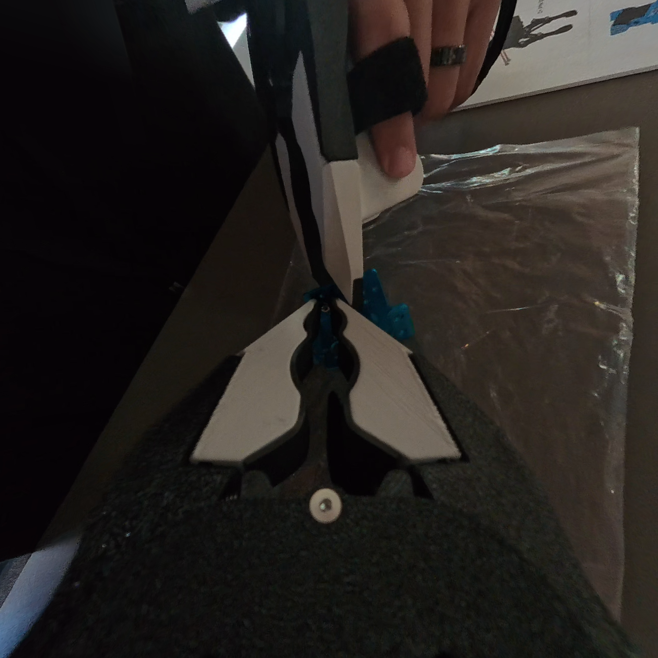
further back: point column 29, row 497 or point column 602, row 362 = point column 29, row 497
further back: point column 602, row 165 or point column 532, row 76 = point column 532, row 76
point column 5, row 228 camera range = 14.9cm
